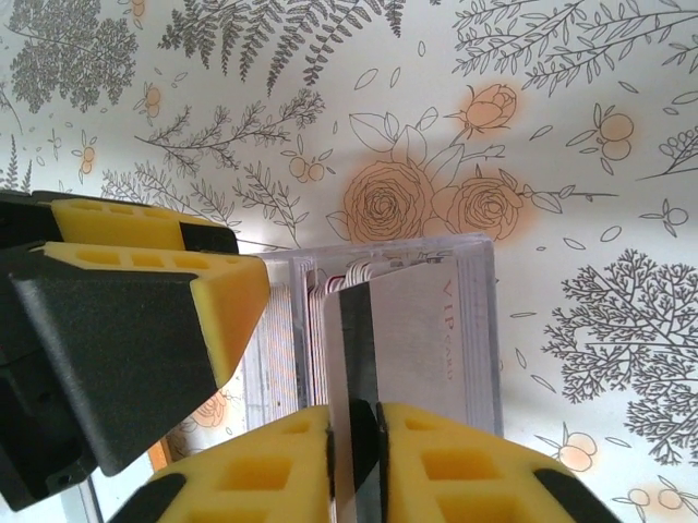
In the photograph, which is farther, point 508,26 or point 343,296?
point 508,26

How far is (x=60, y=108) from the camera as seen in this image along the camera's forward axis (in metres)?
0.271

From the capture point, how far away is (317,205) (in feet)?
0.649

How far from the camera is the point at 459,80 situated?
6.73 inches

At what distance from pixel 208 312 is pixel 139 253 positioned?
0.027m

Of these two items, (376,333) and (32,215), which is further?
(32,215)

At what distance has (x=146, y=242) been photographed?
0.153 meters

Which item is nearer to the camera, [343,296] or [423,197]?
[343,296]

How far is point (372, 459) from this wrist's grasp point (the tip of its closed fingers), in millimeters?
10

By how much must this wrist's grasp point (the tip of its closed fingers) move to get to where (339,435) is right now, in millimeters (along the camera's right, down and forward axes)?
(-4, -1, -10)

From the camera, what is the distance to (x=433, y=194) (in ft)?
0.578

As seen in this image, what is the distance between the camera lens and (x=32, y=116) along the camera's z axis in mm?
283

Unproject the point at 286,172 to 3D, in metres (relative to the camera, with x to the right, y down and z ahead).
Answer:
(-0.032, -0.042, 0.204)

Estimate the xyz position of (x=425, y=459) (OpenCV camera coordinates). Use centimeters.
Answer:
(1.2, 3.2, 6.8)

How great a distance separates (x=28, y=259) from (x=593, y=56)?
0.610 feet

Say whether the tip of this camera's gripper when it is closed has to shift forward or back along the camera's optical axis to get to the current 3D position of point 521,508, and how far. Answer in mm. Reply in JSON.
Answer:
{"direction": "back", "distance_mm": 37}

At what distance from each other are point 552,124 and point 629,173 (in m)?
0.032

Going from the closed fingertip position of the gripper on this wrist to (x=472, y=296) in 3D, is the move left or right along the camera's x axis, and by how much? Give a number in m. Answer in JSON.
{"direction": "right", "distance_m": 0.044}

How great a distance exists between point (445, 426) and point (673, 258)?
0.388ft

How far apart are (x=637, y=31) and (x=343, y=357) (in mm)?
154

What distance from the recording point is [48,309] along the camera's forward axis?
0.092 metres

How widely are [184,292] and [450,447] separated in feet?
0.243

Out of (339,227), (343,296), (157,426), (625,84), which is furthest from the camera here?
(339,227)

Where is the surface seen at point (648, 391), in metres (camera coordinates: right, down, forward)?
(0.104, 0.046, 0.147)

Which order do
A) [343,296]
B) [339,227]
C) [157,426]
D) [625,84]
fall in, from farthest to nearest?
[339,227]
[625,84]
[157,426]
[343,296]

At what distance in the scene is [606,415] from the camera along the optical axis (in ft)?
0.500

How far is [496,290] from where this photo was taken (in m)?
0.167
